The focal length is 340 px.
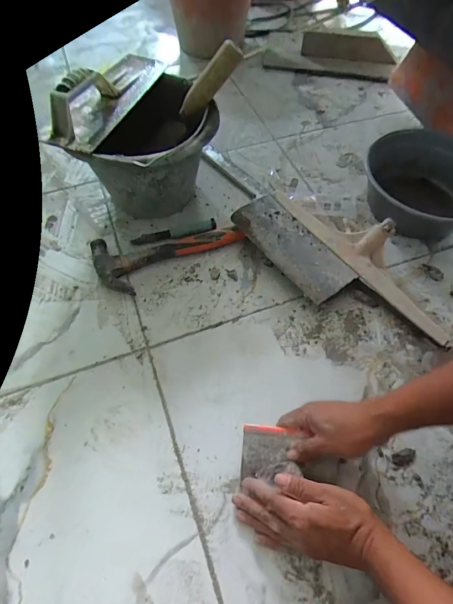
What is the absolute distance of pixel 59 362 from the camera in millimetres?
527

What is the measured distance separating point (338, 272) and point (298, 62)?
83.1cm

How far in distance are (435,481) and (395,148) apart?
59.2 centimetres

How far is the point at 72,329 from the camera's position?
554 mm

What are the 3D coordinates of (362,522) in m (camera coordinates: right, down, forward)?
(0.137, 0.222, 0.347)

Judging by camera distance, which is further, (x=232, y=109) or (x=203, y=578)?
(x=232, y=109)

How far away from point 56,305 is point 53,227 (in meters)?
0.184

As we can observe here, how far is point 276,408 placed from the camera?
49.6 cm

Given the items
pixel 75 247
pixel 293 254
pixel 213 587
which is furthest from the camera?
pixel 75 247

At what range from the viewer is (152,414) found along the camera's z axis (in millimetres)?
481

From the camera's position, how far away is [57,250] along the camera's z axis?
64.1 cm

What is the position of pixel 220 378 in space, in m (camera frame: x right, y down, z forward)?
(-0.009, 0.112, 0.508)

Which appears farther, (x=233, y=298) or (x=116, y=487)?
(x=233, y=298)

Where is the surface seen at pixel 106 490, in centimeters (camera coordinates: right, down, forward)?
(-15.1, 23.6, 43.3)

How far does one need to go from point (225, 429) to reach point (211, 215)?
0.407 meters

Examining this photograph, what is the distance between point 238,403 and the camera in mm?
494

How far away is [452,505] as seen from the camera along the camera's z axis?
1.406 feet

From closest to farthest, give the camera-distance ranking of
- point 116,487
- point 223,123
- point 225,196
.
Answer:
point 116,487
point 225,196
point 223,123

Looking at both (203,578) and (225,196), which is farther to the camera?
(225,196)

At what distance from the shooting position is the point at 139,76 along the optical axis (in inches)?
25.74

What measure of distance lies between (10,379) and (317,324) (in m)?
0.475

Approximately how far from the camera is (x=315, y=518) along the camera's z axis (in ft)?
1.166

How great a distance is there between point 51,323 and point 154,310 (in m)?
0.165
